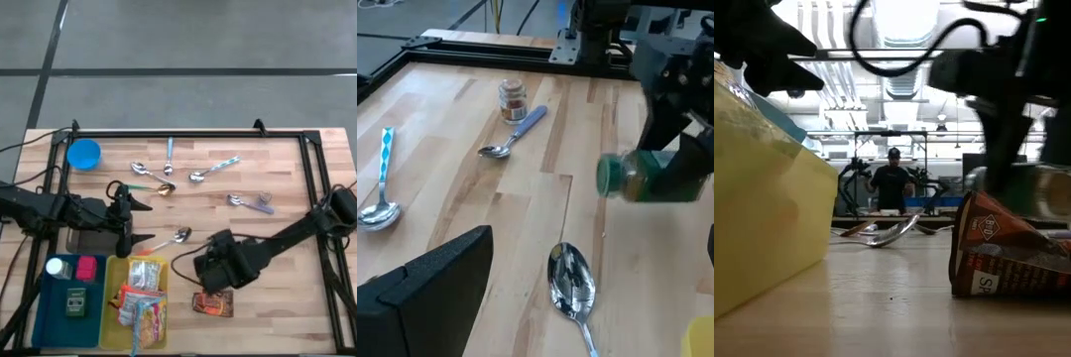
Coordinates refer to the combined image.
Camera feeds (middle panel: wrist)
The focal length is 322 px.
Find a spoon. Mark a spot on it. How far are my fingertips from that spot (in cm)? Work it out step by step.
Where the fingertips would meet: at (601, 237), depth ≈ 11.0 cm
Spoon: at (571, 283), depth ≈ 27.8 cm
Ahead = object depth − fingertip depth = 27.8 − 11.0 = 16.8 cm
Right of the fingertips ≈ -1.0 cm
Down from the fingertips ≈ 6.9 cm
Distance = √(ahead² + right² + down²) = √(16.8² + (-1.0)² + 6.9²) = 18.2 cm
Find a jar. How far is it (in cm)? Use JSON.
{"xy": [649, 181], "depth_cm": 31.1}
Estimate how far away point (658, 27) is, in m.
1.74
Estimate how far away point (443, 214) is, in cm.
35.5
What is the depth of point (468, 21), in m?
3.37
